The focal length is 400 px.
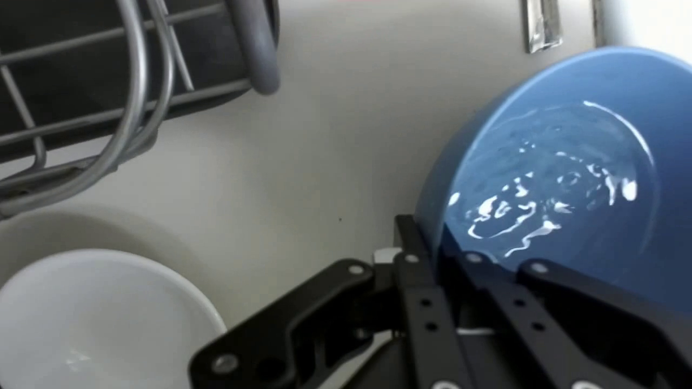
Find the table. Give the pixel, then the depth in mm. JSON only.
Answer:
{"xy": [325, 146], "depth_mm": 232}

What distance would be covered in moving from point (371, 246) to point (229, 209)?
0.090 meters

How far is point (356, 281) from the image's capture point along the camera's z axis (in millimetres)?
114

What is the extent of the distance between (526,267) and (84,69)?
8.08 inches

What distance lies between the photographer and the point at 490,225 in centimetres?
19.0

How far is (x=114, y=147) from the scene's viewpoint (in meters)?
0.116

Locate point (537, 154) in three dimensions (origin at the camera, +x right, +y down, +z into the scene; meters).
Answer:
(0.087, -0.020, 0.182)

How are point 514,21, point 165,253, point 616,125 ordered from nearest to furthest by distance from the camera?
point 616,125
point 514,21
point 165,253

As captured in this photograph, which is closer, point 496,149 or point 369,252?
point 496,149

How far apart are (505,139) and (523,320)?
0.106 m

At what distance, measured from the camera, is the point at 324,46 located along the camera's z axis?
21.5 cm

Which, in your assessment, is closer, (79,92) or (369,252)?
(79,92)

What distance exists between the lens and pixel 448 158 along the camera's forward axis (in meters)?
0.146

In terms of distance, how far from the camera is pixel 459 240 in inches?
7.40

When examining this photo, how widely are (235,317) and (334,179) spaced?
11.6cm

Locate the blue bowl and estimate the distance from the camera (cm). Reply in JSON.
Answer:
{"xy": [643, 80], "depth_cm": 15.3}

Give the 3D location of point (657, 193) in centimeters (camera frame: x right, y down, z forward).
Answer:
(14.6, -0.1, 18.8)

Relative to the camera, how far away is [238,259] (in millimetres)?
250

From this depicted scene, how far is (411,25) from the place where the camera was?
215 mm
